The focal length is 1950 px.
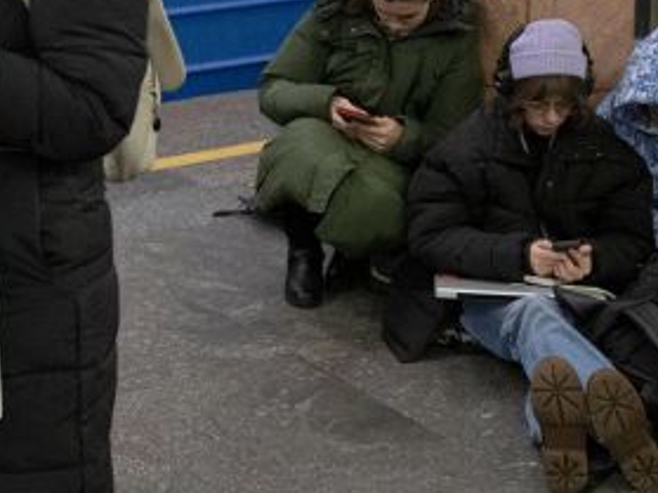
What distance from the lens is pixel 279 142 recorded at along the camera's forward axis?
5172mm

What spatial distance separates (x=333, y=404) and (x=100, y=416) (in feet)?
6.11

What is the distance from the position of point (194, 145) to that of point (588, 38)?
6.44ft

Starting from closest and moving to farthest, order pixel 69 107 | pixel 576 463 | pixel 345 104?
pixel 69 107
pixel 576 463
pixel 345 104

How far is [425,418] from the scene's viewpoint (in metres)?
4.60

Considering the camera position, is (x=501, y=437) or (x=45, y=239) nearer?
(x=45, y=239)

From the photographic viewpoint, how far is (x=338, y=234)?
5043 millimetres

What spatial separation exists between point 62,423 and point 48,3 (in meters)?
0.59

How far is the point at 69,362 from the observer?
109 inches

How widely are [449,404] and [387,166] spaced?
2.42 ft

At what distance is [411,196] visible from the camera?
15.7ft

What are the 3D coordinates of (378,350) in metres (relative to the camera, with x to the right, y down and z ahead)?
(0.13, 0.26, 5.00)

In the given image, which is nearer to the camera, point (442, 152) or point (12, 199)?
point (12, 199)

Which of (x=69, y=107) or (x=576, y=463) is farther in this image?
(x=576, y=463)

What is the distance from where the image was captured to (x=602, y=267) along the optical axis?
15.2 ft

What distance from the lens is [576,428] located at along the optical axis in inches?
165

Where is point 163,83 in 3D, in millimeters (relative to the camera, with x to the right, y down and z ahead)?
(-256, -254, 3043)

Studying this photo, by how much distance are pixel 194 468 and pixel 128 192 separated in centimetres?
211

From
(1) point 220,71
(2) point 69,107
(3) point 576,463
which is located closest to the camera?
(2) point 69,107

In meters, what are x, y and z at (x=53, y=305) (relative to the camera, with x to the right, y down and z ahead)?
(-0.38, 0.08, 2.74)

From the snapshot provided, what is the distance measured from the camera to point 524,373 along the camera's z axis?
15.4ft

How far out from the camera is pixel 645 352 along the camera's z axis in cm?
443

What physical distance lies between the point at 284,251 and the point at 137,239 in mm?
444
